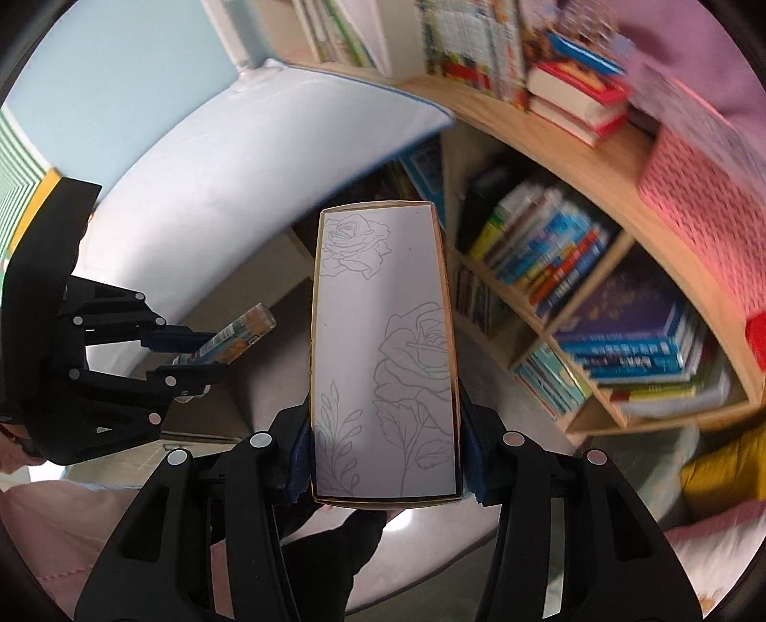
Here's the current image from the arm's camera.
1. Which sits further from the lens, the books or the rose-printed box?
books
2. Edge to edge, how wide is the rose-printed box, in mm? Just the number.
46
